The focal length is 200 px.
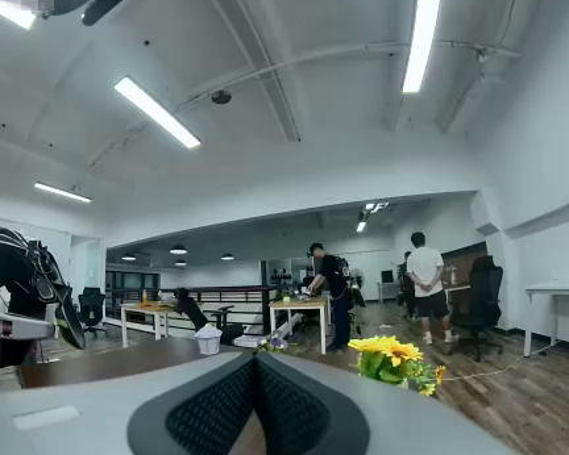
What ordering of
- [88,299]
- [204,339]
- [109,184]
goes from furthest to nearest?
[109,184]
[88,299]
[204,339]

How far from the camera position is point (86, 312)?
2.578 meters

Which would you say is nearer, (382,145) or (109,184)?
(382,145)

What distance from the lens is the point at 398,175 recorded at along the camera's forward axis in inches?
110.26

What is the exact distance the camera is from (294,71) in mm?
2167

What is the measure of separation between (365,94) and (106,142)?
4.310m

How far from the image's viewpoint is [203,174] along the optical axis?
12.295 feet

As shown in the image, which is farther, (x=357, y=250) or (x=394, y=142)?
(x=357, y=250)

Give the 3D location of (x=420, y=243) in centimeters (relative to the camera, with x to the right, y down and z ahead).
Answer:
(202.3, 19.4, 270.2)

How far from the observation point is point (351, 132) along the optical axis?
3146 millimetres

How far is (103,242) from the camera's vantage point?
401.9 centimetres

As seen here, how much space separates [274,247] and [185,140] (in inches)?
145.84

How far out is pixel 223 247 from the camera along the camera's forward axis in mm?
5455

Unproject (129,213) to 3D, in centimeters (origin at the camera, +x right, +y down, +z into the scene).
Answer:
(-394.5, -47.0, 420.5)

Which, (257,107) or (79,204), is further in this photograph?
(79,204)

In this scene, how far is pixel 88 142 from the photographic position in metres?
2.496

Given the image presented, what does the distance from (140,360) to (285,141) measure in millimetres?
3575

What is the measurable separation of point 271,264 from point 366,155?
3.610 m

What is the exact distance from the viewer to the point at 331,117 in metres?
2.983

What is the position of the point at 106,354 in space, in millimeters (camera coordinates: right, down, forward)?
(-778, 547, 547)

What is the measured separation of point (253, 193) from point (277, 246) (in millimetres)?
2372

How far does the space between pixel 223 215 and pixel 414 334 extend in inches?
155.80

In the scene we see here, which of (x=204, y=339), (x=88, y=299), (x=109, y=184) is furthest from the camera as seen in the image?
(x=109, y=184)
